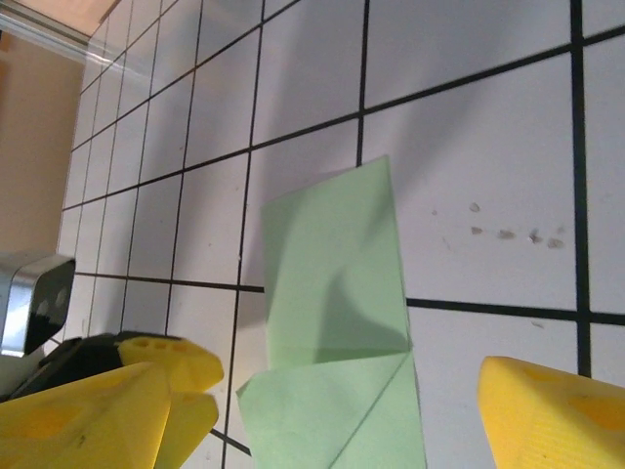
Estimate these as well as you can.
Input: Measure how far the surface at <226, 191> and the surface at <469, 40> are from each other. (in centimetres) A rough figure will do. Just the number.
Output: 19
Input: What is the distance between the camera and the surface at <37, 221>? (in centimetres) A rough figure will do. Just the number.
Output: 67
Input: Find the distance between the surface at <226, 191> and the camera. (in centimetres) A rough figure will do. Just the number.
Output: 30
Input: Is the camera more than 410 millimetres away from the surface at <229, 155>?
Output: Nope.
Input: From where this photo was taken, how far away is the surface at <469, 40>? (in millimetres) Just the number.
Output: 173
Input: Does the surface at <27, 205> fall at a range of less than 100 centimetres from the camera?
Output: Yep.
